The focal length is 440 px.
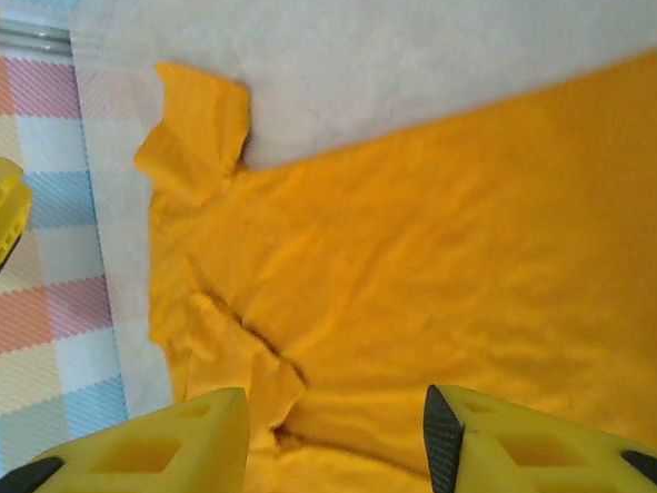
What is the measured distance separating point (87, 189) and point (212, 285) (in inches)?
17.38

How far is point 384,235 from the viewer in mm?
262

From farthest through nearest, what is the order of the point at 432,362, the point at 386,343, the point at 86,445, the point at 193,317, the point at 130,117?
the point at 130,117
the point at 193,317
the point at 386,343
the point at 432,362
the point at 86,445

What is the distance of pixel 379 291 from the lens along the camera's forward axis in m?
0.270

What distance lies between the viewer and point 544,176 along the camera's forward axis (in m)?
0.192

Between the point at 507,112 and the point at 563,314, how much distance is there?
0.095 m

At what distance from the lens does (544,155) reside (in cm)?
19.0

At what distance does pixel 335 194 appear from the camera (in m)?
0.286

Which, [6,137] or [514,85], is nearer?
[514,85]

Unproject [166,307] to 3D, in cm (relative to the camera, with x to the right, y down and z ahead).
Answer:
(-18.4, 6.9, 49.5)

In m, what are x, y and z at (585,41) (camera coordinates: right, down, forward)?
(0.104, -0.083, 0.175)

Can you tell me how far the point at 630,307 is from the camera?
175mm

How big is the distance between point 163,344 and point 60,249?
0.311 m

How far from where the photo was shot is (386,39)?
0.801 feet

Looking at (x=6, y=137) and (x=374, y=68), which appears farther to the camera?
(x=6, y=137)

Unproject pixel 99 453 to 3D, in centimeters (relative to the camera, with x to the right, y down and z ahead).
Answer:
(-3.4, 3.1, 6.5)

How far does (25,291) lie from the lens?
656 millimetres

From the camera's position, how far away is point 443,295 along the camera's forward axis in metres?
0.238

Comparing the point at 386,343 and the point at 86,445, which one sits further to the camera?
the point at 386,343

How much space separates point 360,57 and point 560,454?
0.789 feet

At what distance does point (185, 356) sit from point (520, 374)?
1.231 ft

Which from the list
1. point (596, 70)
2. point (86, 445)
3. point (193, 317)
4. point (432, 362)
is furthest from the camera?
point (193, 317)

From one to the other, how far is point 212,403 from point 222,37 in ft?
1.147
